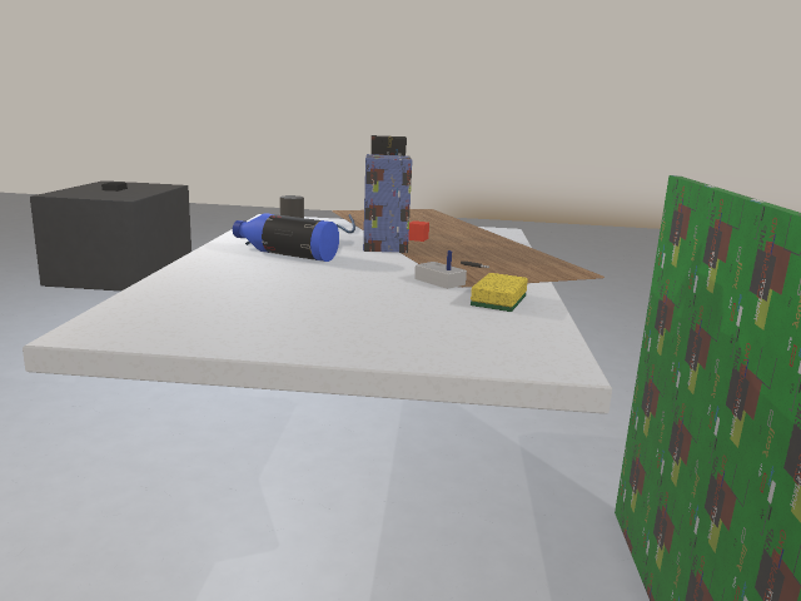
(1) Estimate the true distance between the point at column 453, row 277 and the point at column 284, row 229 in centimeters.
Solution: ~29.3 centimetres.
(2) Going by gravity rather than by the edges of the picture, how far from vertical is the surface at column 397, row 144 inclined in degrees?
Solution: ~31 deg.
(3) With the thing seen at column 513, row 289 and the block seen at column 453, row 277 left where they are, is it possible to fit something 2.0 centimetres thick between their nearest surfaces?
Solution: Yes.
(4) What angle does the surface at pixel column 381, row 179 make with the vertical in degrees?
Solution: ~0 deg.
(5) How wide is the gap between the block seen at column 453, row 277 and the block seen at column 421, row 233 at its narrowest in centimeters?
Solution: ~24.8 centimetres.
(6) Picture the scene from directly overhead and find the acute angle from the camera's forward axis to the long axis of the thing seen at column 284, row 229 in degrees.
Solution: ~66 deg.
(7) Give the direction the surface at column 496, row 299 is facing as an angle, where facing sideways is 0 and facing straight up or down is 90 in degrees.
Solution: ~1 deg.
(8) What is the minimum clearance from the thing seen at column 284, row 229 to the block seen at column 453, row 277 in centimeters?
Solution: ~16.0 centimetres.
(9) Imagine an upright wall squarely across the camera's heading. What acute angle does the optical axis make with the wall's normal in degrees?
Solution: ~17 deg.
